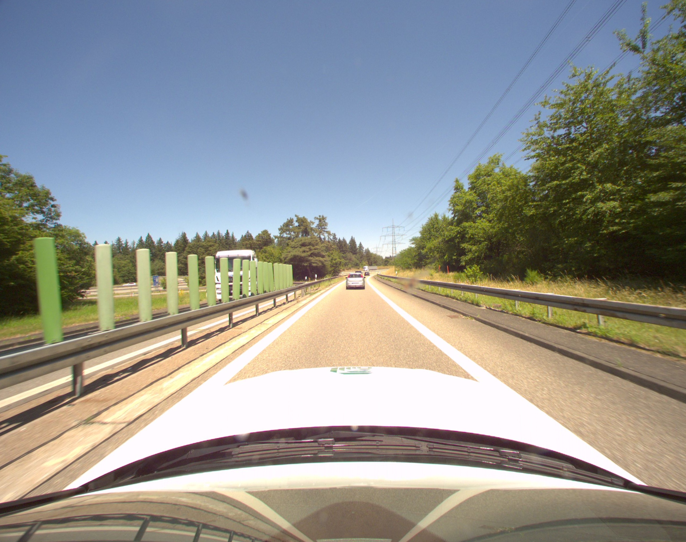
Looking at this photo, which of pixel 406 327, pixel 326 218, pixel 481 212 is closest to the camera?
pixel 406 327

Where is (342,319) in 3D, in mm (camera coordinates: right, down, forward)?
(-160, 1583, 8244)

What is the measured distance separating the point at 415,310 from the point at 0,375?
30.8 feet

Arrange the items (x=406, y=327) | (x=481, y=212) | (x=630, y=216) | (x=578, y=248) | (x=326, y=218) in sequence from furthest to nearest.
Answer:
(x=326, y=218) → (x=481, y=212) → (x=578, y=248) → (x=630, y=216) → (x=406, y=327)

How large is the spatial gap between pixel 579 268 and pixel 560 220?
290 centimetres

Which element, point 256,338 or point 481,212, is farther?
point 481,212

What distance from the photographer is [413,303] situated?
465 inches

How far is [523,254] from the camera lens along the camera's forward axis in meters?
21.0

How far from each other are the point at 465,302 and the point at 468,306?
1.16m

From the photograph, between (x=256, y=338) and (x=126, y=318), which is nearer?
(x=256, y=338)

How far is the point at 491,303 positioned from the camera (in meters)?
9.67

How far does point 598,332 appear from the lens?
5.07m

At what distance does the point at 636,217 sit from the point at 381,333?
1155 cm

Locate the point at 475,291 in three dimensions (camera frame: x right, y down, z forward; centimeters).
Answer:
(498, 84, 1003)

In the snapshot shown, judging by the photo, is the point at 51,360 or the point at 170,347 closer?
the point at 51,360

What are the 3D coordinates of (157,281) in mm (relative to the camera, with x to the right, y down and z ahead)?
(-53876, 3256, 72600)

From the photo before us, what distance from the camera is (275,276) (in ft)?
38.2

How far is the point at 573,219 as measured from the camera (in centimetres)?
1362

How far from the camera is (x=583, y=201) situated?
13.0 m

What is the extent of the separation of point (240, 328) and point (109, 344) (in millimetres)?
3515

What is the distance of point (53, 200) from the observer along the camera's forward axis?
23.1m

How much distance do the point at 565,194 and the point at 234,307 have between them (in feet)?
58.8

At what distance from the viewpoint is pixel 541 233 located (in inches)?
620
